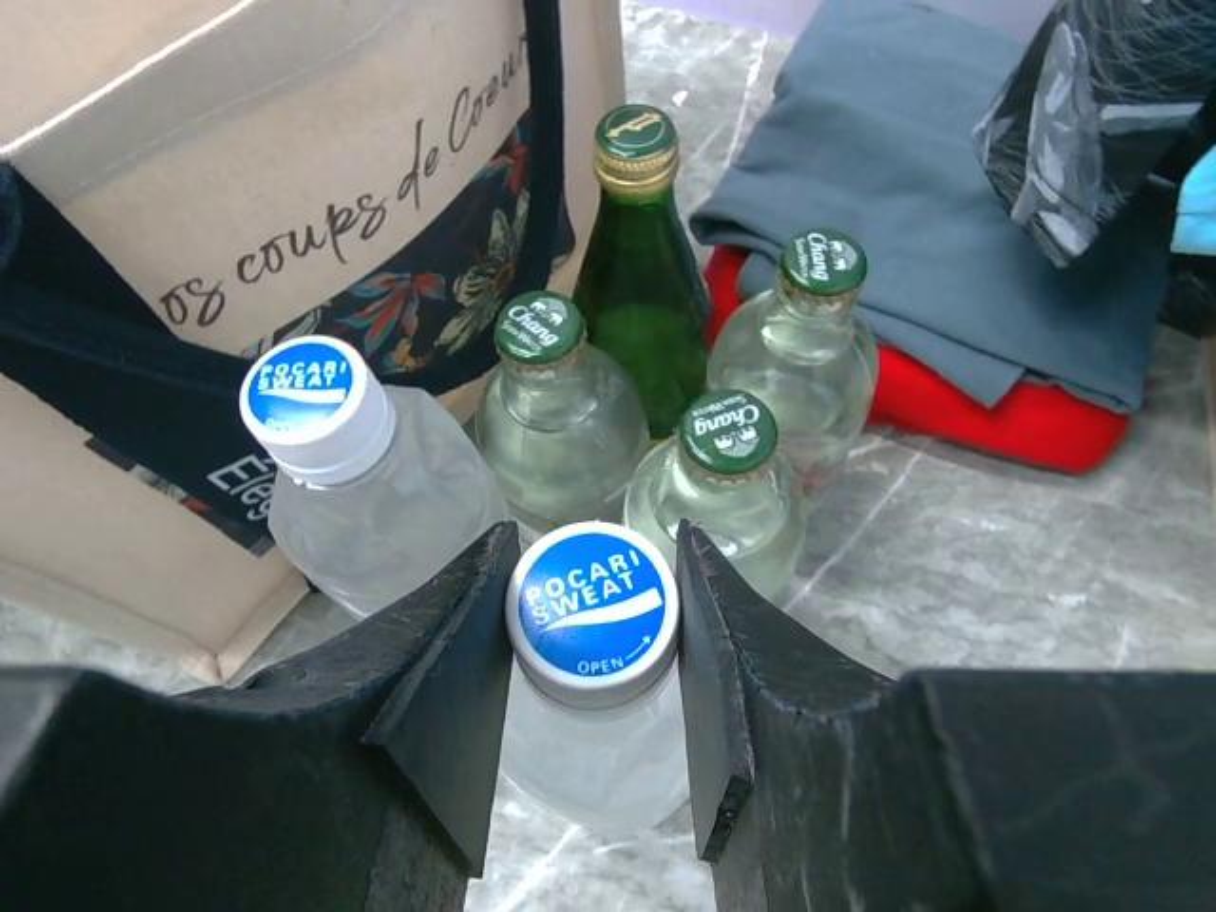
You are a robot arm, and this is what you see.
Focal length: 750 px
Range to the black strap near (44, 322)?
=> 16.3 centimetres
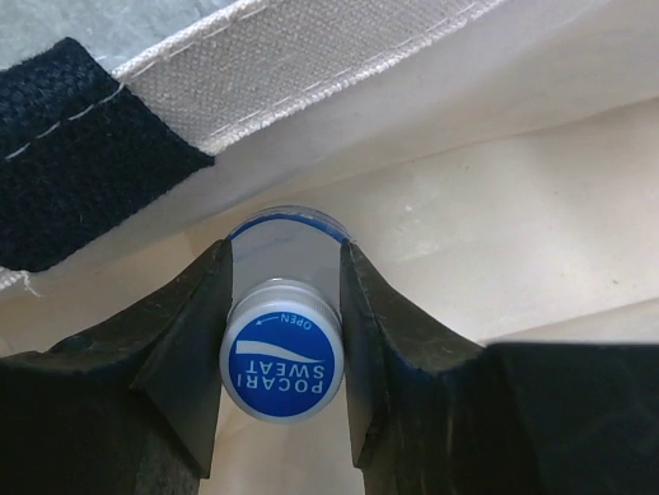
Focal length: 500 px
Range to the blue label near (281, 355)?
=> 11.0 centimetres
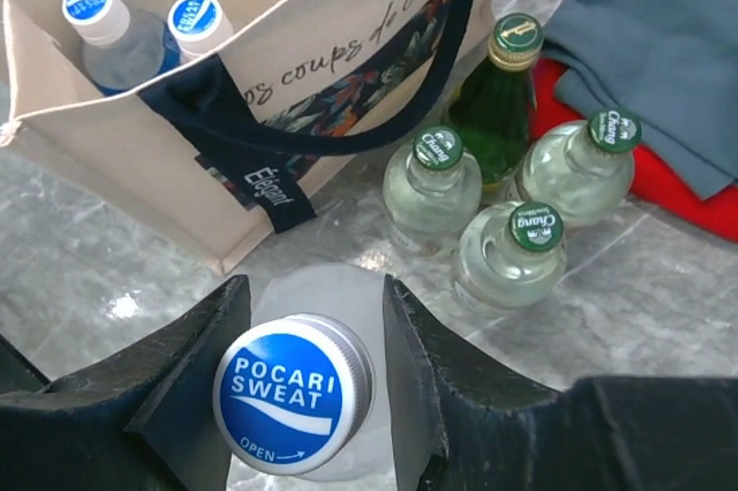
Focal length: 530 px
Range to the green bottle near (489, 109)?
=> 33.3 centimetres
